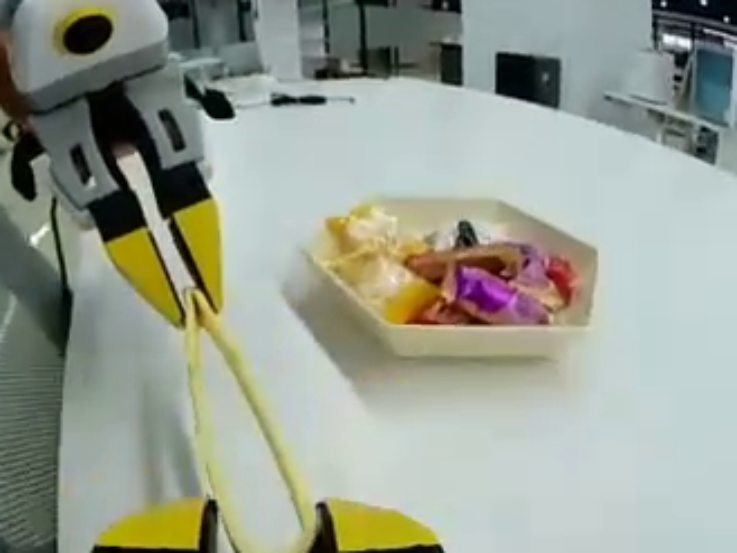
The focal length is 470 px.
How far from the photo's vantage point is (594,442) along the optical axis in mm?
212

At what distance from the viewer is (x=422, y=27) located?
5333mm

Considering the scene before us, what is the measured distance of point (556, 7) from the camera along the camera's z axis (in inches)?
94.68

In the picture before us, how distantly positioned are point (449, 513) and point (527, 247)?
0.221 meters

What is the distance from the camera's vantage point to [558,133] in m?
0.933

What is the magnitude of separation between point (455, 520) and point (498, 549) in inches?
0.89

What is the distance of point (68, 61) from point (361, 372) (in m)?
0.218

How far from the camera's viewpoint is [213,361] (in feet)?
0.850

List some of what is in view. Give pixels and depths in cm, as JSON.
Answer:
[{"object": "bench", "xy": [614, 484], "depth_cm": 18.8}]

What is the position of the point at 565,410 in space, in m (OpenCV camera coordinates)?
(0.108, 0.069, 0.232)

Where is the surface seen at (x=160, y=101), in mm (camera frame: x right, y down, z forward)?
(-98, -87, 204)

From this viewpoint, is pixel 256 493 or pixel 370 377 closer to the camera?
pixel 256 493

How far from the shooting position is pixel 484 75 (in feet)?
10.149

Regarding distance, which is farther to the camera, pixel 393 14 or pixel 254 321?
pixel 393 14

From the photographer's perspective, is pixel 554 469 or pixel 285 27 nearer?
pixel 554 469

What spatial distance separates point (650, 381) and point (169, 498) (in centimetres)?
27.4

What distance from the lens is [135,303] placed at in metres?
0.308

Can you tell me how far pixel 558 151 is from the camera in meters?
0.772
